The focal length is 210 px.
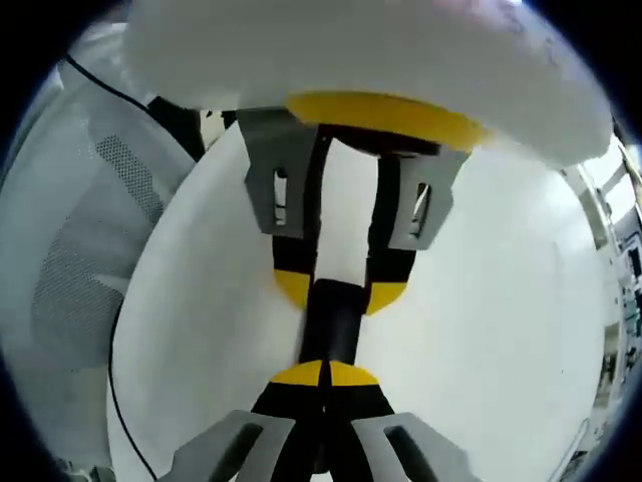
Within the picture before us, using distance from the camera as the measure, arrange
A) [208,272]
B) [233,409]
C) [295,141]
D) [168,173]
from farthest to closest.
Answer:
1. [168,173]
2. [208,272]
3. [233,409]
4. [295,141]

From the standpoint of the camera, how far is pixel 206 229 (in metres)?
0.174

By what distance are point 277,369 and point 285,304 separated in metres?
0.050

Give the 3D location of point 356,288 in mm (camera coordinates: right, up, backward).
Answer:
(24, -22, -146)

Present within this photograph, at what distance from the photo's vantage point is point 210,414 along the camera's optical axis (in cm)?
11.6

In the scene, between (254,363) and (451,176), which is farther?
(254,363)

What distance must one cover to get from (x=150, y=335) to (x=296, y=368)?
0.148 m

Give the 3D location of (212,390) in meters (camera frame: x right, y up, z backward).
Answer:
(-0.086, -0.104, -0.125)

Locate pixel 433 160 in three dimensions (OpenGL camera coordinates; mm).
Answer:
(41, 36, -65)

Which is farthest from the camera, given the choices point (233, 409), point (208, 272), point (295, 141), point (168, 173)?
point (168, 173)

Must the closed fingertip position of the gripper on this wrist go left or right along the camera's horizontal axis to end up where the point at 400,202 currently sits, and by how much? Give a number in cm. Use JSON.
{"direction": "right", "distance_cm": 2.1}

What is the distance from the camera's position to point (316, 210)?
103 mm

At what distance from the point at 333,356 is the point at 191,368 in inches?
4.56

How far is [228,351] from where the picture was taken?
0.138m

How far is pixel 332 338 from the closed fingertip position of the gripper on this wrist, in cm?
0.6

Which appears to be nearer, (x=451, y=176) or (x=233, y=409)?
(x=451, y=176)

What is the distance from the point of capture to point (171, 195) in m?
0.195

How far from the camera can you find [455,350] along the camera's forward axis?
0.146 metres

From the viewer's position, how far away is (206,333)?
0.141 meters

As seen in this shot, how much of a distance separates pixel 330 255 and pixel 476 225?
0.177m

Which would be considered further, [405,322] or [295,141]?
[405,322]

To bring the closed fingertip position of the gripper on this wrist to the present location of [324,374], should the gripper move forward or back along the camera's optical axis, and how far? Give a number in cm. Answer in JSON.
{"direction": "back", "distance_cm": 3.0}

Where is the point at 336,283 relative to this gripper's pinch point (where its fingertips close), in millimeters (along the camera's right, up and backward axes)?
(-2, 37, -17)

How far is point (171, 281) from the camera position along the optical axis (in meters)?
0.154

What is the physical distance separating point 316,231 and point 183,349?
0.145m

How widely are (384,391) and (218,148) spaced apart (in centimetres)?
30.7

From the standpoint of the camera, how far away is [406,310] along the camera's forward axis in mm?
158
